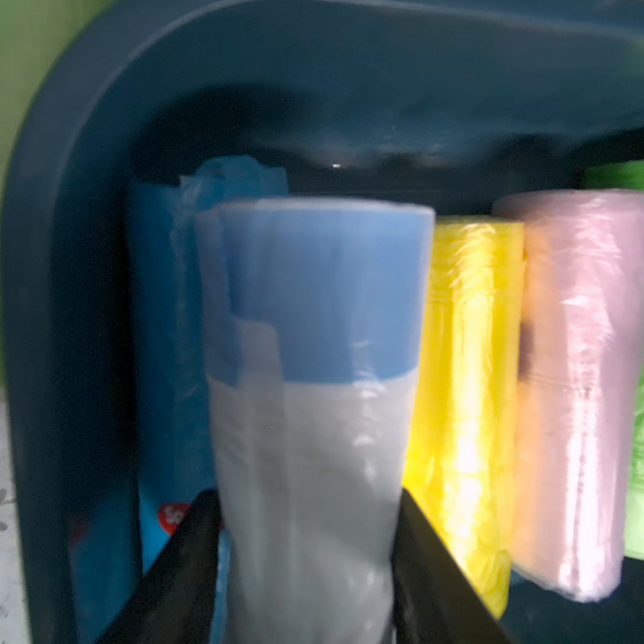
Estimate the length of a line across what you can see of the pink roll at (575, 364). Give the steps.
Real span ≈ 12.8 cm
Edges: (575, 191), (575, 600)
Apparent span = 600 - 191 = 409 px
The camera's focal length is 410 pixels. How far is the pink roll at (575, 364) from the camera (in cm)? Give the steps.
Depth = focal length · real span / apparent span = 410 · 12.8 / 409 = 12.8 cm
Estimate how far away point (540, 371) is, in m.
0.135
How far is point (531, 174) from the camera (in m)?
0.168
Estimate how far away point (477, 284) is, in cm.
12.3
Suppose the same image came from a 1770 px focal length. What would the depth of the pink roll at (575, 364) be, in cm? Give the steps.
Depth = focal length · real span / apparent span = 1770 · 12.8 / 409 = 55.4 cm
